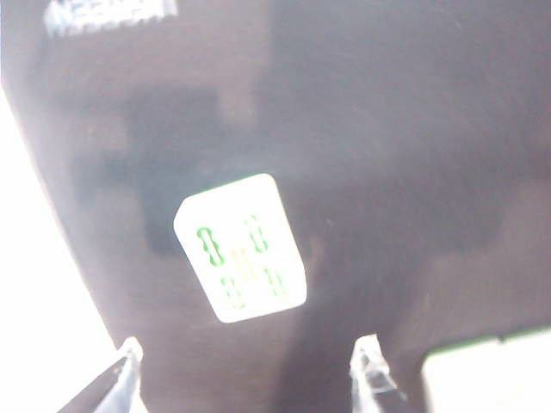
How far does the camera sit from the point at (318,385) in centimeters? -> 19.5 centimeters.
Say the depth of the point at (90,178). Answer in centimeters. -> 14.7 centimeters.
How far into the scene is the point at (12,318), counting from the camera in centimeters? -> 17.7 centimeters.
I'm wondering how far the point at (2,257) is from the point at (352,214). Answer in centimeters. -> 14.6 centimeters.
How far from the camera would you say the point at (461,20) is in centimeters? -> 12.6 centimeters.
